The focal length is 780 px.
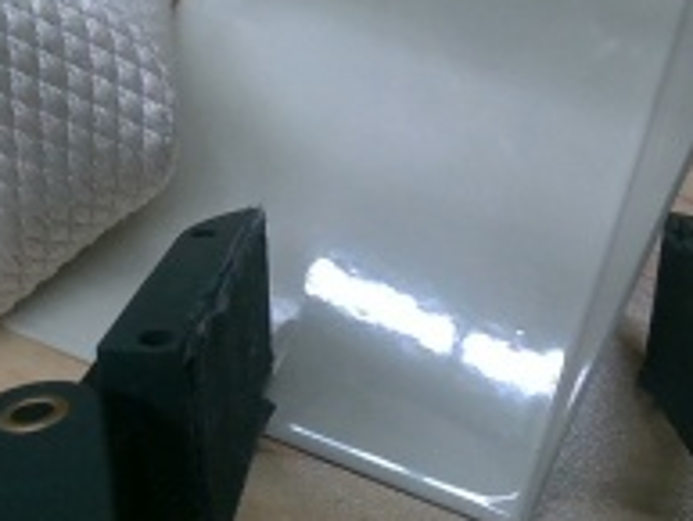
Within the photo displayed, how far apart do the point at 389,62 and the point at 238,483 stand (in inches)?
3.19

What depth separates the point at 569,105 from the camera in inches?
5.04

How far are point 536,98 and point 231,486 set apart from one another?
8.4 cm

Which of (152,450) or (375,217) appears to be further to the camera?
(375,217)

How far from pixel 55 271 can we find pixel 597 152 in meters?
0.086

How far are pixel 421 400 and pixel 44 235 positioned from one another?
57 millimetres

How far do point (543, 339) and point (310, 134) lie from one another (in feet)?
0.166

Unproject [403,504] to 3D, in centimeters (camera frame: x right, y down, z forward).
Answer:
(0.8, 3.1, 10.1)

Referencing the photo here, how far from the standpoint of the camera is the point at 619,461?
3.98 inches

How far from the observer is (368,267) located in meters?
0.117

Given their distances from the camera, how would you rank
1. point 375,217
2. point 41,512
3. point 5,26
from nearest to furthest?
point 41,512 → point 5,26 → point 375,217

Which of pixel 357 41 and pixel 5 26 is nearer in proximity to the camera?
pixel 5 26

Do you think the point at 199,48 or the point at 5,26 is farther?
the point at 199,48

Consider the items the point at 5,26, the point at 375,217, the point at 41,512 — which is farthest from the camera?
the point at 375,217

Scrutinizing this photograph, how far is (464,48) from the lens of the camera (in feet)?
0.445

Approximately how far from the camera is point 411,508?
10.0cm

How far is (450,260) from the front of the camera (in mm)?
116

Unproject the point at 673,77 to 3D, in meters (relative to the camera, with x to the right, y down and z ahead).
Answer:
(0.056, -0.031, 0.130)

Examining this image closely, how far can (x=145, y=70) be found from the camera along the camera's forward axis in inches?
4.38

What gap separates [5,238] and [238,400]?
0.157 feet

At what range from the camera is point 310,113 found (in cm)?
13.1

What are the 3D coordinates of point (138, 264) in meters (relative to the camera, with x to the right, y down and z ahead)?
(-0.031, 0.000, 0.120)

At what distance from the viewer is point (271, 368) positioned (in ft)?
0.356
